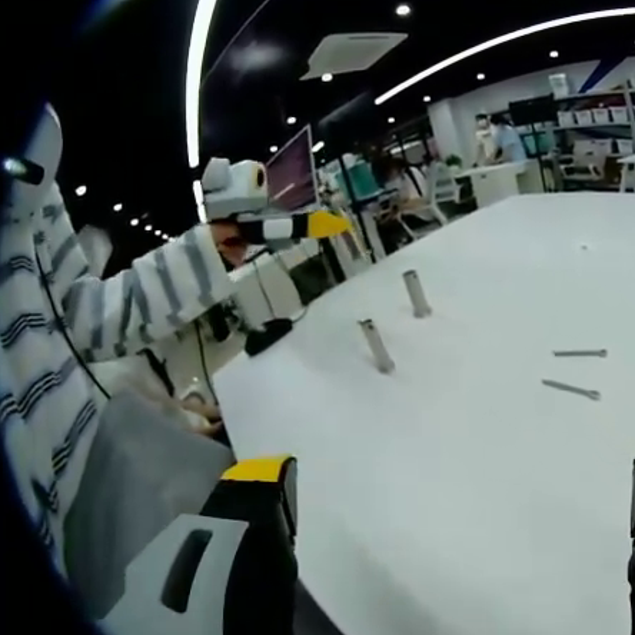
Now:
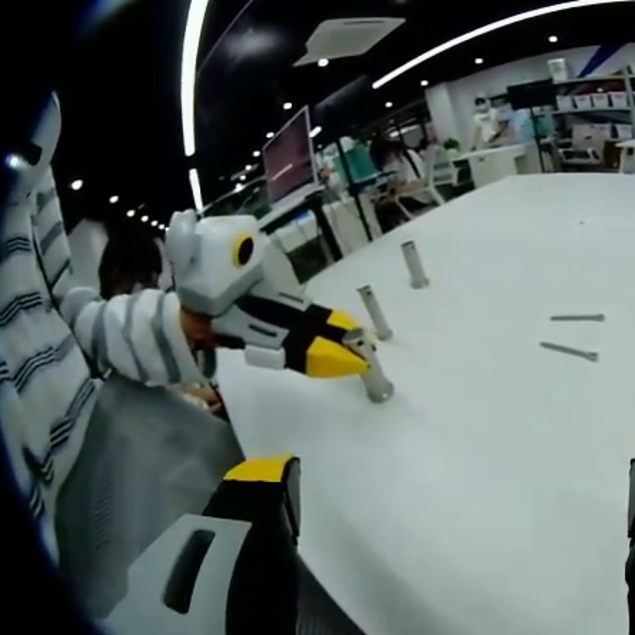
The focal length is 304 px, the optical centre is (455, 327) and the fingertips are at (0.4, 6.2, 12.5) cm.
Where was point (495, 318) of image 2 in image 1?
[498, 351]
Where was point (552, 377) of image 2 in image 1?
[555, 412]
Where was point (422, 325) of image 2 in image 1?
[425, 357]
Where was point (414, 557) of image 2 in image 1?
[414, 567]
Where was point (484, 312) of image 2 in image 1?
[486, 345]
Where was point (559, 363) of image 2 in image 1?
[562, 399]
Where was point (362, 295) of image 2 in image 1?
[363, 327]
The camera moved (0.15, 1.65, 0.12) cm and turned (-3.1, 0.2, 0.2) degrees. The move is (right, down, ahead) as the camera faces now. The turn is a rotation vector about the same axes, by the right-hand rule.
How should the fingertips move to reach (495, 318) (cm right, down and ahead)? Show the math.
Same point in image 1: (498, 351)
Lens distortion: small
Without the rotation = (498, 351) rotated by (3.1, -0.2, -0.2) degrees = (497, 334)
Parallax in y = 334 - 318 = 16 px
Pixels from centre = 334 - 327 = 7 px
Depth = (focal length × move down - pixels from centre × move ahead) / parallax = (304 × 1.65 - 7 × 0.12) / 16 = (501.6 - 0.84) / 16 = 500.76 / 16 = 31.3 cm
Right of the camera = (x - centre x) × depth / focal length = (495 - 455) × 31.3 / 304 = 4.1 cm
Down from the camera = (y - centre y) × depth / focal length = (318 - 327) × 31.3 / 304 = -0.9 cm
Offset = (right, down, depth) - fingertips = (4.1, -0.9, 31.3) - (0.4, 6.2, 12.5) = (3.7, -7.1, 18.8) cm
Would closing now pinch that exact spot? no
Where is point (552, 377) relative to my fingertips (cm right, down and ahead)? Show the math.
Same point in image 1: (555, 412)
Lens distortion: too large to triangulate
Depth by eye ≈ 22.7 cm
Right of the camera ≈ 7.6 cm
Down from the camera ≈ 3.9 cm
Offset = (right, down, depth) - fingertips = (7.6, 3.9, 22.7) - (0.4, 6.2, 12.5) = (7.2, -2.3, 10.2) cm
Would closing now pinch that exact spot? no
